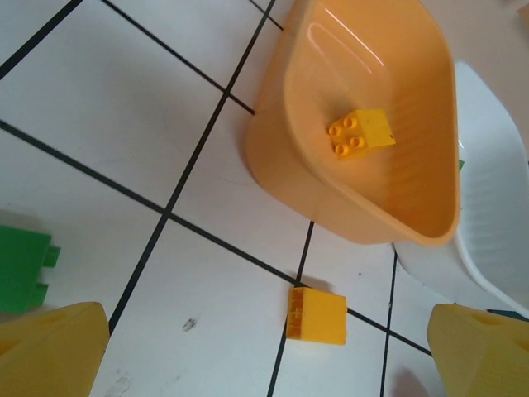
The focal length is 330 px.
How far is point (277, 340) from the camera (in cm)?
20.1
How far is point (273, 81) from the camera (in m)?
0.210
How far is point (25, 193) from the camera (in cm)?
14.7
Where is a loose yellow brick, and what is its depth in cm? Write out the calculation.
Location: (316, 314)
Edge pixels: (314, 341), (320, 290)
Span in the image = sqrt((320 - 314)^2 + (341 - 290)^2) = 51 px
Physical span: about 3.1 cm
Depth = focal length * physical span / span in the image = 330 * 3.1 / 51 = 20.1 cm
